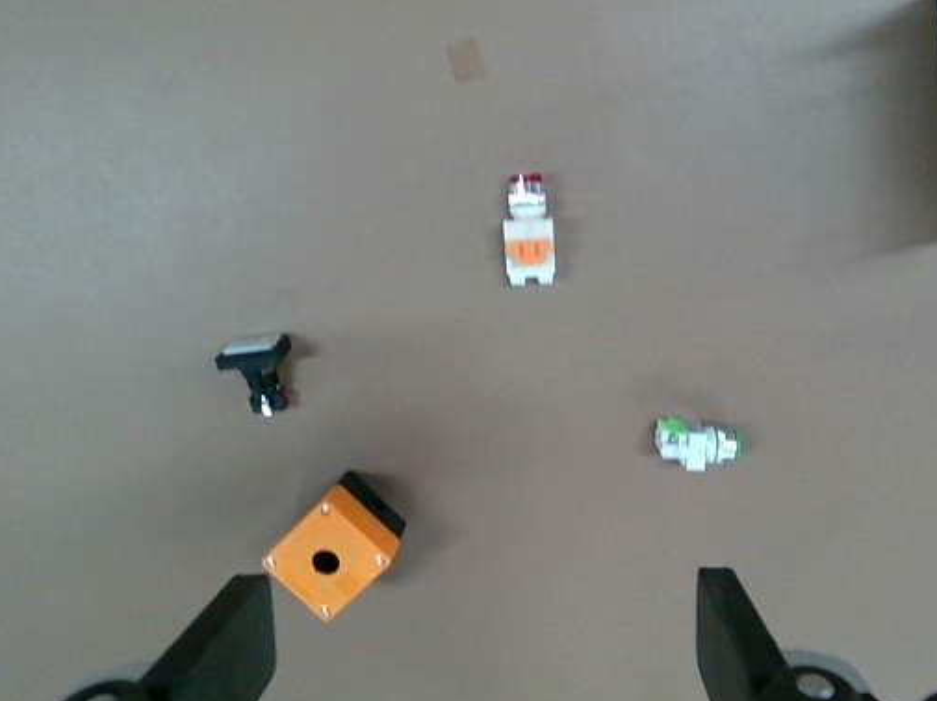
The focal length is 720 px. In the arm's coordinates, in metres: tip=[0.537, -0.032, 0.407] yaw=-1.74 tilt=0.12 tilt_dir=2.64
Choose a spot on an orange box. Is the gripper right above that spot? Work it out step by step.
Orange box: at (340, 548)
Spot straight below the gripper: (541, 287)
Offset right in the picture ≈ -0.159 m
Offset up in the picture ≈ -0.191 m
Picture right, in the arm's axes = (cos(yaw), sin(yaw)) = (cos(-1.74), sin(-1.74)) = (-0.168, -0.986)
Picture up, in the arm's axes = (-sin(yaw), cos(yaw)) = (0.986, -0.168)
Move = offset right × picture right + offset up × picture up = -0.159 × (-0.168, -0.986) + (-0.191) × (0.986, -0.168) = (-0.162, 0.189) m
Goal = tip + move = (0.537, -0.032) + (-0.162, 0.189) = (0.375, 0.157) m
Length of the move = √((-0.162)² + 0.189²) = 0.249 m
Lined up (within 0.02 m)? 0.249 ≥ 0.02, so no
